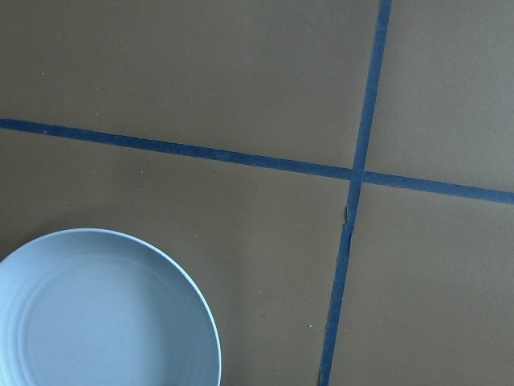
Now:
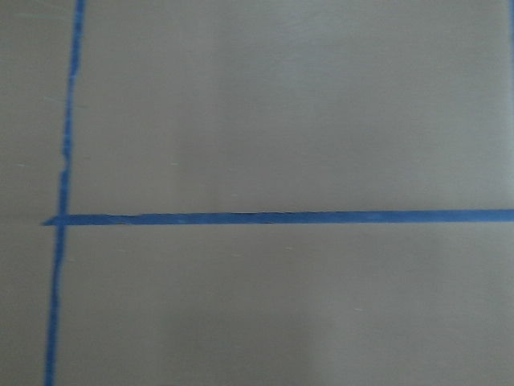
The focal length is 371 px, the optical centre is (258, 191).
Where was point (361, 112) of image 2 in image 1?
[227, 53]
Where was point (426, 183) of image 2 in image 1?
[274, 132]
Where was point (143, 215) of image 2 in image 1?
[10, 120]
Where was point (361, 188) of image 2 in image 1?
[214, 127]
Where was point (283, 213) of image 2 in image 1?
[140, 139]
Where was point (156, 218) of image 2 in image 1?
[21, 125]
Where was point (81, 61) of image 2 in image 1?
out of view
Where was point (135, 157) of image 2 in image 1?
[7, 62]
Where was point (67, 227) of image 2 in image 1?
out of view
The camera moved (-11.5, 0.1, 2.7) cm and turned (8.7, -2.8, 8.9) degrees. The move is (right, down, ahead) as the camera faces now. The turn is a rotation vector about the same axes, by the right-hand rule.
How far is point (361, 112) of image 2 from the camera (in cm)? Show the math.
In image 1: (227, 53)
Lens distortion: small
With the camera's turn undone = (227, 53) rotated by (-8.7, 2.8, -8.9) degrees = (230, 119)
Parallax in x = 230 − 361 = -131 px
Pixels from centre = 230 − 258 = -28 px
Depth = (focal length × move right − pixels from centre × move ahead) ÷ parallax = (371 × (-11.5) − (-28) × 2.7) ÷ (-131) = (-4266.5 − (-75.6)) ÷ (-131) = -4190.9 ÷ (-131) = 32.0 cm
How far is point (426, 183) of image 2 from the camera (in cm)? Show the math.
In image 1: (274, 132)
Lens distortion: small
With the camera's turn undone = (274, 132) rotated by (-8.7, 2.8, -8.9) degrees = (287, 185)
Parallax in x = 287 − 426 = -139 px
Pixels from centre = 287 − 258 = 29 px
Depth = (focal length × move right − pixels from centre × move ahead) ÷ parallax = (371 × (-11.5) − 29 × 2.7) ÷ (-139) = (-4266.5 − 78.3) ÷ (-139) = -4344.8 ÷ (-139) = 31.3 cm
